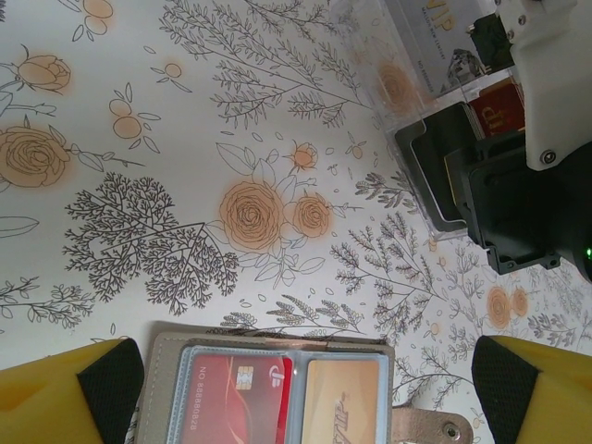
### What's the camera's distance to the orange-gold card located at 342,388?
About 0.211m.

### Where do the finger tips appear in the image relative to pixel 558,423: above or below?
The finger tips appear above pixel 558,423 in the image.

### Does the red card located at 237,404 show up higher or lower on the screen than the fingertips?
The red card located at 237,404 is lower in the picture.

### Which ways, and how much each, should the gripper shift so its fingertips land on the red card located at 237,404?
Estimate: 0.032m to the left, 0.083m down and 0.048m forward.

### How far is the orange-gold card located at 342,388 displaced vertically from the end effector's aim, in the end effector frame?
About 0.108m down.

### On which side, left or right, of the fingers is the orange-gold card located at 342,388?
Right, no doubt.

